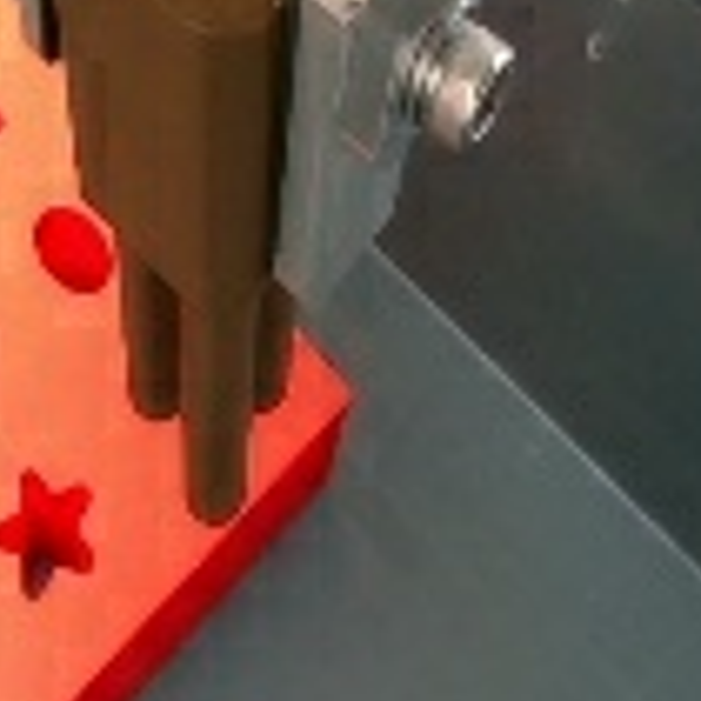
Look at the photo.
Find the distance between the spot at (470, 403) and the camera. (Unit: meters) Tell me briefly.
0.470 m from the camera.
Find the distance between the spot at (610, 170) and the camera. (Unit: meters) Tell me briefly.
0.418 m from the camera.
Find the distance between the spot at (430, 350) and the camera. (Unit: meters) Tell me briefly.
0.478 m from the camera.
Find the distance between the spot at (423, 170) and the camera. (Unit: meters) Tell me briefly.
0.467 m from the camera.
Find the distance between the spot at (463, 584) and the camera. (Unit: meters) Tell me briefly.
0.434 m from the camera.
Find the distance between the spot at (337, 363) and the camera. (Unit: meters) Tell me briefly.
0.466 m from the camera.
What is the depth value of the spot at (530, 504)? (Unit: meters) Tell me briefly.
Maybe 0.455 m.
